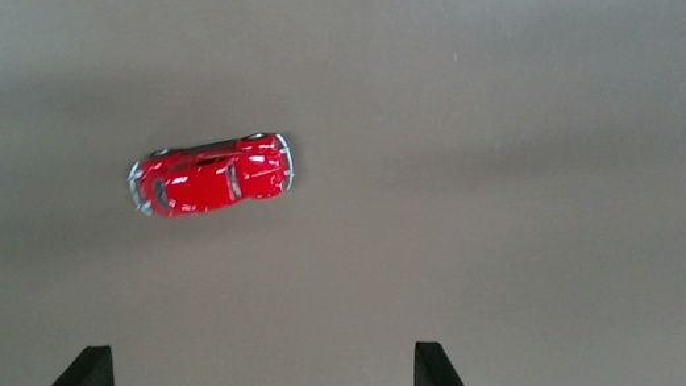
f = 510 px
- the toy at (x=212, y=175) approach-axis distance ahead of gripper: 19.7 centimetres
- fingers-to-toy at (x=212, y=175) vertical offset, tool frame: up: 3.5 centimetres
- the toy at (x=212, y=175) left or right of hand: left
